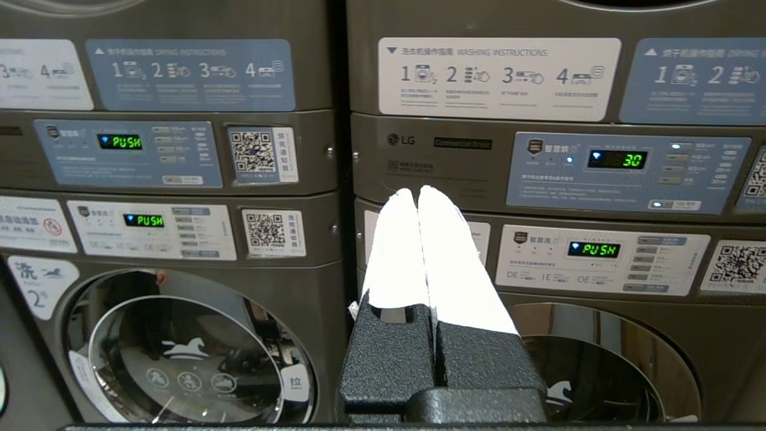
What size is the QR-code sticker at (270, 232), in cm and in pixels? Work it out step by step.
True span ≈ 9.7 cm
Edges: (246, 233), (303, 232)
Span in the image = √((303 - 246)² + (233 - 232)²) = 57 px
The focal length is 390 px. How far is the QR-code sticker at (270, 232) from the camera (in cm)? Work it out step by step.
Depth = focal length × true span / span in the image = 390 × 9.7 / 57 = 66.4 cm
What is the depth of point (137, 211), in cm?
64.2
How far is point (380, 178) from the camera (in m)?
0.575
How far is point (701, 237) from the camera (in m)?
0.545
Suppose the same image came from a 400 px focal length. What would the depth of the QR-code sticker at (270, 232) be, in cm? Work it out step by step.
Depth = focal length × true span / span in the image = 400 × 9.7 / 57 = 68.1 cm
